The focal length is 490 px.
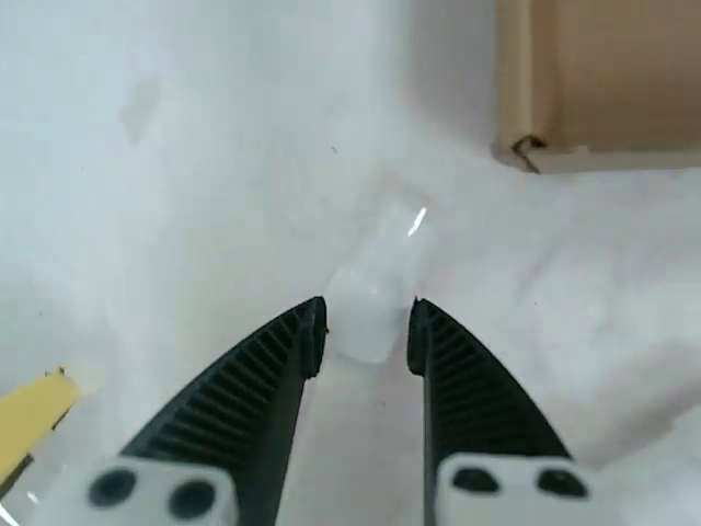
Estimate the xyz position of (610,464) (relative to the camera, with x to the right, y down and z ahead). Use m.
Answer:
(0.073, 0.058, 0.143)

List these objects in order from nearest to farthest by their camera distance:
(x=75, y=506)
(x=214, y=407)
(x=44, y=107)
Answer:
(x=75, y=506)
(x=214, y=407)
(x=44, y=107)

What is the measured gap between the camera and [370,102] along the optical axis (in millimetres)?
164

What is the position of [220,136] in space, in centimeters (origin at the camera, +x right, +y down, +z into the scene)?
(-5.2, -4.7, 18.4)

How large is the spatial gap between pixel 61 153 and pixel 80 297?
0.203 feet

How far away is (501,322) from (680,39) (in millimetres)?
94

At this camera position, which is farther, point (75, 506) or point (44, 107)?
point (44, 107)

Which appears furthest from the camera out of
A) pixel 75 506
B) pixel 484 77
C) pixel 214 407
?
pixel 484 77

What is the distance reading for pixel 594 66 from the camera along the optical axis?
0.145m

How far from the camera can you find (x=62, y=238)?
8.39 inches

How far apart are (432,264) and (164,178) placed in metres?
0.110

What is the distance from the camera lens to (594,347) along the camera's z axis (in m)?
0.144

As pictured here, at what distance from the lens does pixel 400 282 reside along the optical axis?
0.163 meters

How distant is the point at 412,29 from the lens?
0.159 metres

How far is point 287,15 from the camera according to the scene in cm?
17.3

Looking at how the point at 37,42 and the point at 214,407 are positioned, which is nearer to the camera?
the point at 214,407

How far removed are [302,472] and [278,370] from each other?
0.087 meters

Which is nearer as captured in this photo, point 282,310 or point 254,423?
point 254,423

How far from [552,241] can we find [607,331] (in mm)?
30

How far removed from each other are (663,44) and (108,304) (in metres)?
0.216

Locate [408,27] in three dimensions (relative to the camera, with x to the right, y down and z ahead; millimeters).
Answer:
(16, -76, 160)

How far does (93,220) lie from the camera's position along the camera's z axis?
0.679ft

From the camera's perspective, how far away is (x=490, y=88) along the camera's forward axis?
15.2 cm
